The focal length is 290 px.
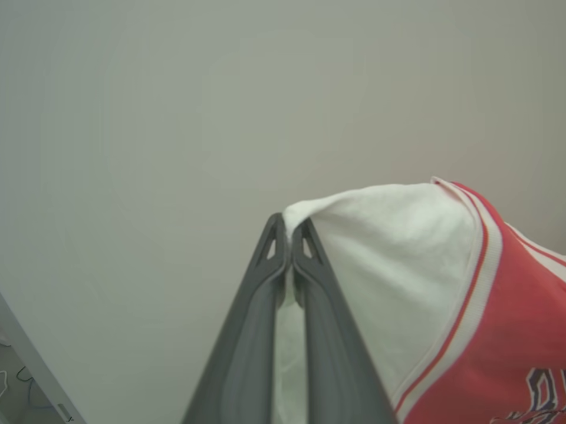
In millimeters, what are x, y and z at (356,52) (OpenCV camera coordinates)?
(66, -142, 249)

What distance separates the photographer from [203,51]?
0.250m

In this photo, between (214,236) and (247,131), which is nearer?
(247,131)

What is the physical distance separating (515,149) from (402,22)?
0.170 m

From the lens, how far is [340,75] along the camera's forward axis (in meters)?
0.255

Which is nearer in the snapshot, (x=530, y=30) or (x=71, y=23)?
(x=71, y=23)

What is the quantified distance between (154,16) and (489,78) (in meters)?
0.306

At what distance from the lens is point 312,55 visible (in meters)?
0.249

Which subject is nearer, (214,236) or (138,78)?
(138,78)

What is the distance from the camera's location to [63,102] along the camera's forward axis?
266 mm

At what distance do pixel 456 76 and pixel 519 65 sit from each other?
0.066m

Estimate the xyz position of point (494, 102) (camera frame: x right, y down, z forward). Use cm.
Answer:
(20.1, -10.5, 26.7)

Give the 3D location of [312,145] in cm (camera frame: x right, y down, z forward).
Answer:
(2.9, -6.6, 27.8)

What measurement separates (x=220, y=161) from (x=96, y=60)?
0.146 metres

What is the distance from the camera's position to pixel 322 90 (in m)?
0.259

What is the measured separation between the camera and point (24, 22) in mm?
235

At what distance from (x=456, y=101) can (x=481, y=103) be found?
0.082 feet

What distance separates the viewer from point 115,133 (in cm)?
28.2

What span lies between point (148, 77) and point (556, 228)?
1.506 ft

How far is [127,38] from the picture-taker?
0.247 m

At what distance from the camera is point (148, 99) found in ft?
0.878
